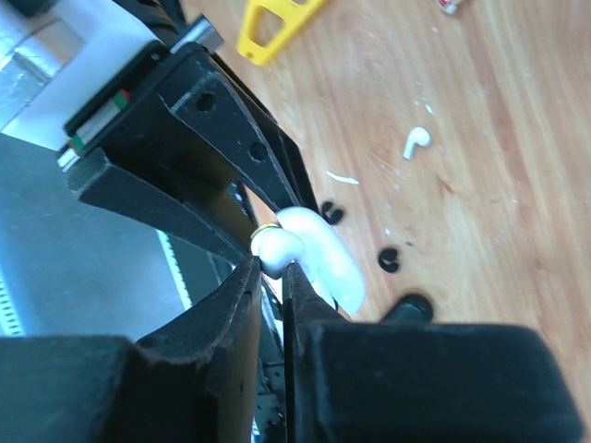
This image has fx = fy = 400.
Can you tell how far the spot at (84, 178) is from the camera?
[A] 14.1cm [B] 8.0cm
[A]
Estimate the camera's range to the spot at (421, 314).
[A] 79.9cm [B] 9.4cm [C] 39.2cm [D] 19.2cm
[C]
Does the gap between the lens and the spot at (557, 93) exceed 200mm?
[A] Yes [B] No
[A]
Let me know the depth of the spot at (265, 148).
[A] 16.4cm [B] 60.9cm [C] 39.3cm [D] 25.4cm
[A]
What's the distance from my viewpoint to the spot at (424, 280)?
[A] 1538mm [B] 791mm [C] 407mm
[C]
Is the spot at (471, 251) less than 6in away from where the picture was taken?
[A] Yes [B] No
[B]
